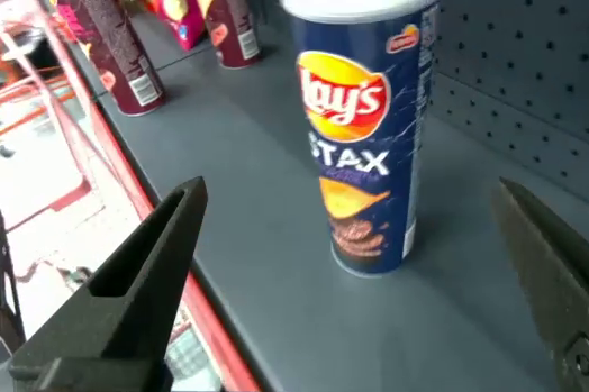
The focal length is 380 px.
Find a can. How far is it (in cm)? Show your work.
Pixel: (120, 49)
Endpoints: (92, 63), (136, 36)
Apparent span = √((136 - 92)² + (63 - 36)²) = 52 px
Real span ≈ 5.8 cm
Distance from the camera = focal length × real span / apparent span = 380 × 5.8 / 52 = 42.4 cm
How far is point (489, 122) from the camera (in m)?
0.361
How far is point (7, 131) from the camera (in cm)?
204.5
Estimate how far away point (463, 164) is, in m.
0.364
